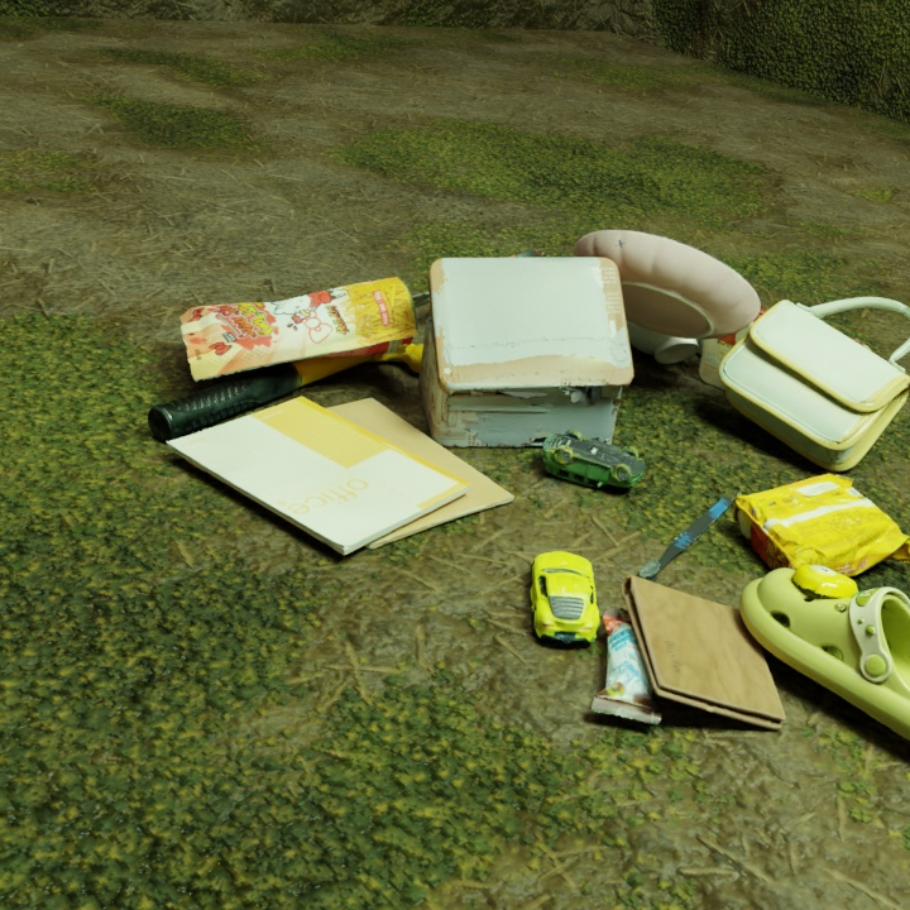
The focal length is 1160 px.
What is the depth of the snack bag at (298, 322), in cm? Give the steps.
Edge pixels: (184, 344), (413, 305)
Real span ≈ 21.7 cm
Span in pixels = sqrt((413 - 184)^2 + (344 - 305)^2) = 232 px
Distance from the camera = focal length * real span / span in pixels = 1160 * 21.7 / 232 = 108.5 cm
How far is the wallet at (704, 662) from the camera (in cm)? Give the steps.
Edge pixels: (626, 579), (781, 727)
Real span ≈ 14.6 cm
Span in pixels = sqrt((781 - 626)^2 + (727 - 579)^2) = 214 px
Distance from the camera = focal length * real span / span in pixels = 1160 * 14.6 / 214 = 79.1 cm
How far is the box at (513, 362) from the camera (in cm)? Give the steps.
Edge pixels: (420, 370), (634, 370)
Real span ≈ 19.6 cm
Span in pixels = 634 - 420 = 214 px
Distance from the camera = focal length * real span / span in pixels = 1160 * 19.6 / 214 = 106.2 cm
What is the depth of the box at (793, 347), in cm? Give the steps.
Edge pixels: (714, 367), (895, 367)
Real span ≈ 19.2 cm
Span in pixels = 895 - 714 = 181 px
Distance from the camera = focal length * real span / span in pixels = 1160 * 19.2 / 181 = 123.0 cm
